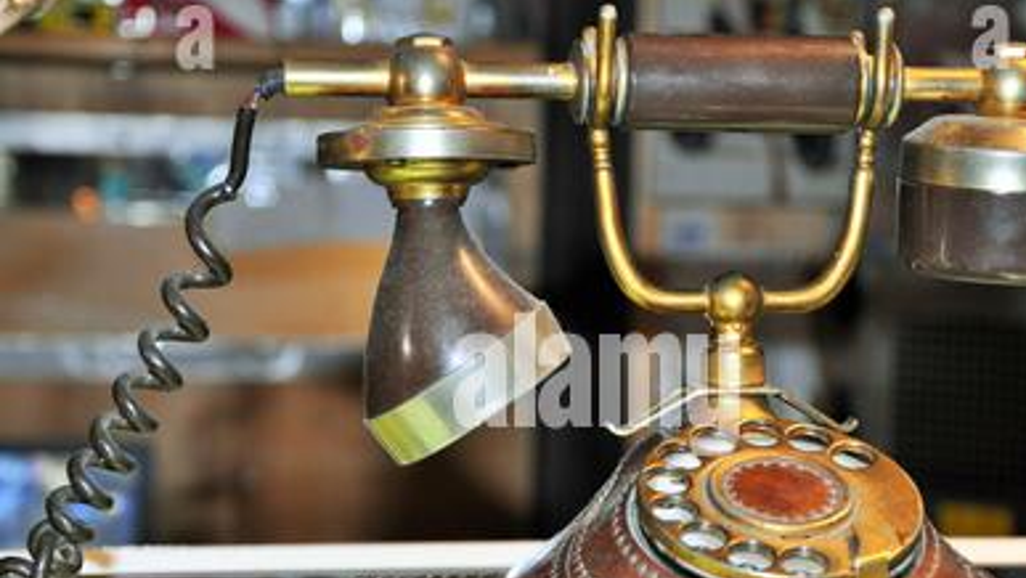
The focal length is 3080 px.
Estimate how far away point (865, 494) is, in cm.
90.7
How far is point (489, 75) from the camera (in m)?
0.909
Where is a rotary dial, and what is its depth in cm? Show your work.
Location: (780, 510)
Endpoints: (637, 486), (918, 531)
Apparent span = √((918 - 637)² + (531 - 486)²) = 285 px
Real span ≈ 8.3 cm
Distance from the camera = focal length × real span / apparent span = 3080 × 8.3 / 285 = 89.7 cm
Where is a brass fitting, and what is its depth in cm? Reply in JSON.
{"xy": [1016, 83], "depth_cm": 91.5}
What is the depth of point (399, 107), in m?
0.890
